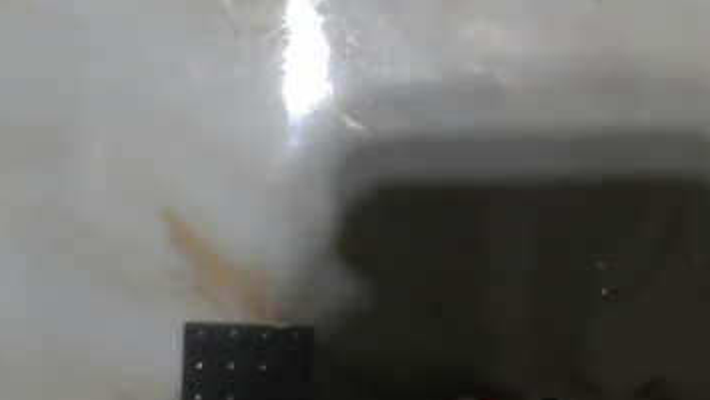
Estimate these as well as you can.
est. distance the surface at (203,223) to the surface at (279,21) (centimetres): 5.2
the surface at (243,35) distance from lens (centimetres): 21.8
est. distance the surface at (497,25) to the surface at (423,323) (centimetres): 7.5
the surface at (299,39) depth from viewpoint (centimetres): 21.9
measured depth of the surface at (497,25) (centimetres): 21.9
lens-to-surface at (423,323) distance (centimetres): 22.5
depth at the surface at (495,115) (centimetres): 22.1
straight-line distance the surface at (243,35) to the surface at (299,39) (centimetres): 1.3
